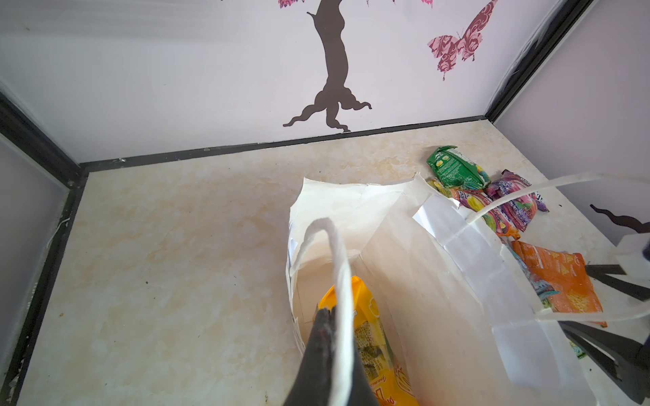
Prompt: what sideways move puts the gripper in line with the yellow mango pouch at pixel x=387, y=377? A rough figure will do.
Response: Right 3 inches

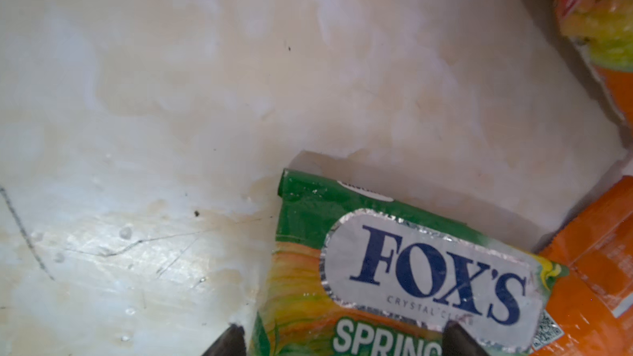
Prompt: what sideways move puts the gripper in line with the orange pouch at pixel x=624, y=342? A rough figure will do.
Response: Right 6 inches

